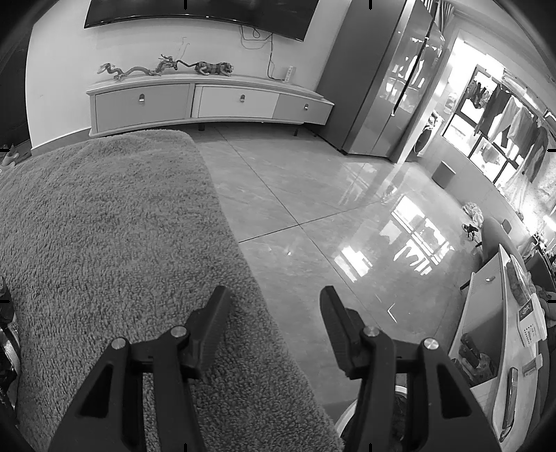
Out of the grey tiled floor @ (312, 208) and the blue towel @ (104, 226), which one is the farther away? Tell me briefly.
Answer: Probably the grey tiled floor.
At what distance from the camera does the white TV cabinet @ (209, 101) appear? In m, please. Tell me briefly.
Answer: Roughly 1.063 meters.
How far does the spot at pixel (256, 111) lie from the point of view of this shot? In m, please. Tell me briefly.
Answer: About 1.289 meters from the camera.
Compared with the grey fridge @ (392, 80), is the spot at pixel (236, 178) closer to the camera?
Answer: Yes
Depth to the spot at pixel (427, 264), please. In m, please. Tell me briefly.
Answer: I'd say 1.030 meters.
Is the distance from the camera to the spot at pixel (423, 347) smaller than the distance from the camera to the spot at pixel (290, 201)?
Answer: Yes
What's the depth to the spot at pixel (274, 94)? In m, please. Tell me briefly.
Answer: About 1.245 meters.
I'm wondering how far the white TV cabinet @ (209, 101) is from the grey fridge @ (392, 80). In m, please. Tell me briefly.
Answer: Around 1.406 meters.
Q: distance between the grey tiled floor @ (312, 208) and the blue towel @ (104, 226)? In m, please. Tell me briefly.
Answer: 0.957 meters
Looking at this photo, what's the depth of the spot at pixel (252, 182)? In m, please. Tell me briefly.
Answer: Its depth is about 1.025 meters.
